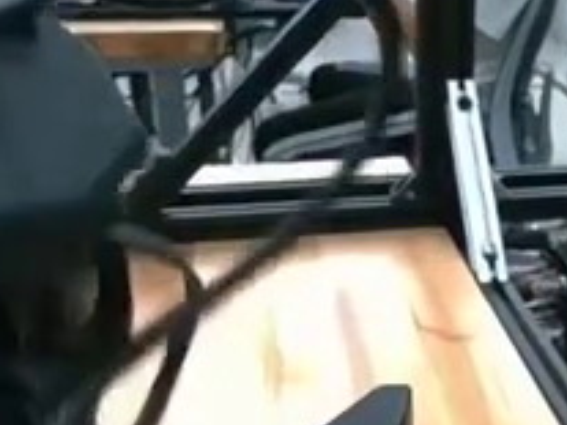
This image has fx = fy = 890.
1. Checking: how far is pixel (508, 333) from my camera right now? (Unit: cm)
Depth: 50.5 centimetres.
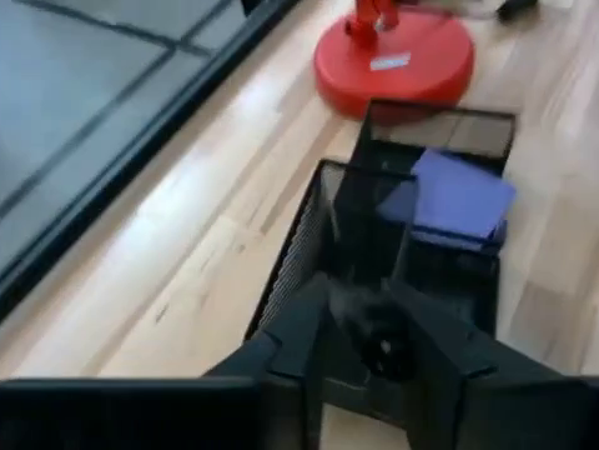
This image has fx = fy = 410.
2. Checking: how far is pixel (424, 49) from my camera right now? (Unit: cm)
Depth: 35.1 centimetres.
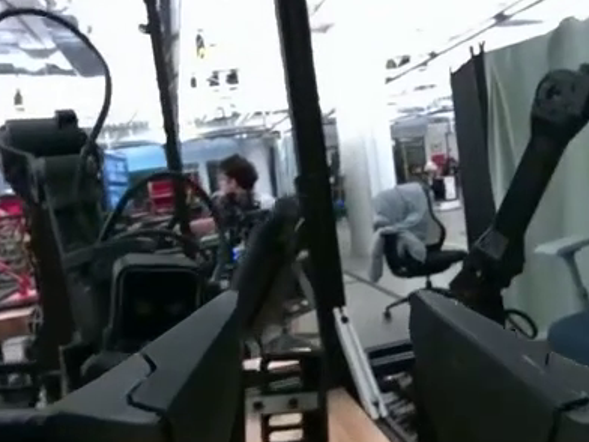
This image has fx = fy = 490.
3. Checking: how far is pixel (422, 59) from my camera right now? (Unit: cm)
Depth: 479.1 centimetres.
